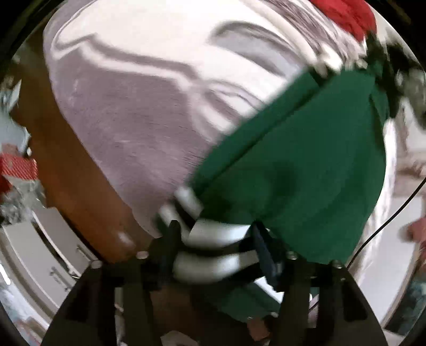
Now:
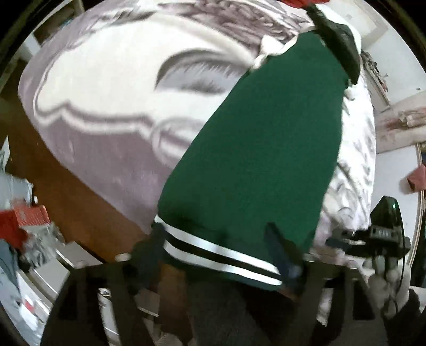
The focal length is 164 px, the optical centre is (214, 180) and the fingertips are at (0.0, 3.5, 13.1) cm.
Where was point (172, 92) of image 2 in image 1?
[227, 53]
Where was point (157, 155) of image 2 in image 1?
[191, 117]
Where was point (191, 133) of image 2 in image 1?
[242, 106]
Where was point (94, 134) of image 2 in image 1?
[111, 71]
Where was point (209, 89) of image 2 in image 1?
[271, 68]
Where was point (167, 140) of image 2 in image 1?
[209, 103]
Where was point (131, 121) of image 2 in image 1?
[167, 66]
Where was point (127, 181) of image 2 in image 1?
[136, 143]
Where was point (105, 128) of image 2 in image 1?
[129, 66]
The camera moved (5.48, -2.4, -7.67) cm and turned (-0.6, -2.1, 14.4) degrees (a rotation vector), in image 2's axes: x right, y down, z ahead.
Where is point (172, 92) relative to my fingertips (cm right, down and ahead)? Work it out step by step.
Match in image 1: (227, 53)
Lens distortion: too large to triangulate
Estimated depth ≈ 25.4 cm
Right of the camera ≈ -7.4 cm
Down from the camera ≈ -15.5 cm
Offset = (right, down, depth) - fingertips = (-7.4, -15.5, 25.4) - (0.0, 3.5, 13.1) = (-7.4, -19.0, 12.3) cm
If I closed now, would that point be between the fingertips? no
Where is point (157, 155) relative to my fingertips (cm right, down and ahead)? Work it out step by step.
Match in image 1: (191, 117)
Lens distortion: small
With the camera's turn undone = (191, 117) rotated by (0.6, 2.1, -14.4) degrees = (182, 122)
Disparity in y = 122 - 155 = -33 px
Pixels from centre = 122 - 180 = -58 px
Depth = (focal length * move down - pixels from centre * move ahead) / disparity = (164 * (-2.4) - (-58) * (-7.67)) / (-33) = (-393.6 - 444.86) / (-33) = -838.46 / (-33) = 25.4 cm
Right of the camera ≈ -9.2 cm
Down from the camera ≈ -4.0 cm
Offset = (right, down, depth) - fingertips = (-9.2, -4.0, 25.4) - (0.0, 3.5, 13.1) = (-9.2, -7.5, 12.3) cm
If I closed now, would that point be between the fingertips? no
